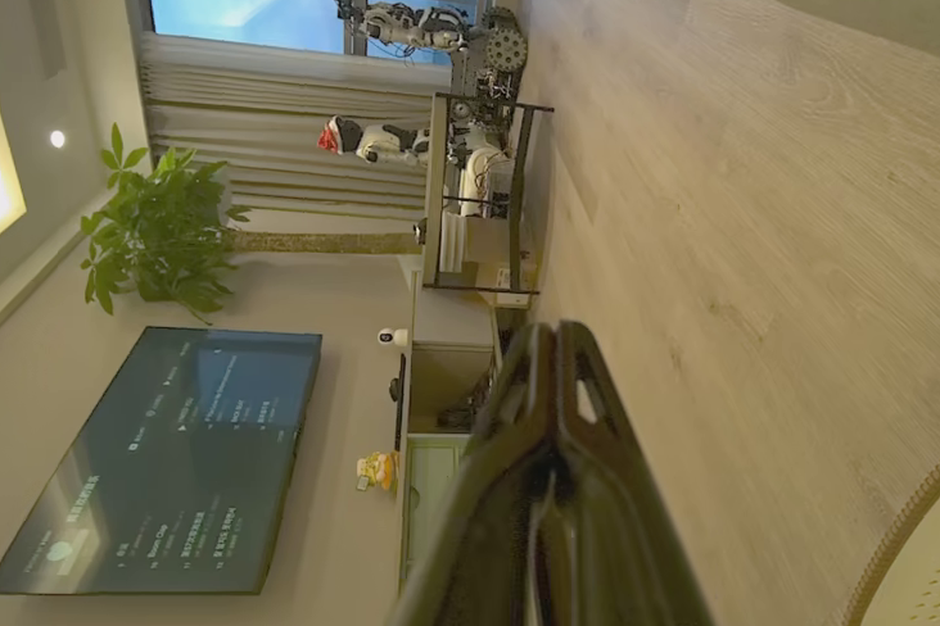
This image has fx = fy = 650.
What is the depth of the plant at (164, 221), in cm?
324.6
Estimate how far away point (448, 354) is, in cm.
242.9
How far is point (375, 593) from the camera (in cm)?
193.7
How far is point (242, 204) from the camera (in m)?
3.767
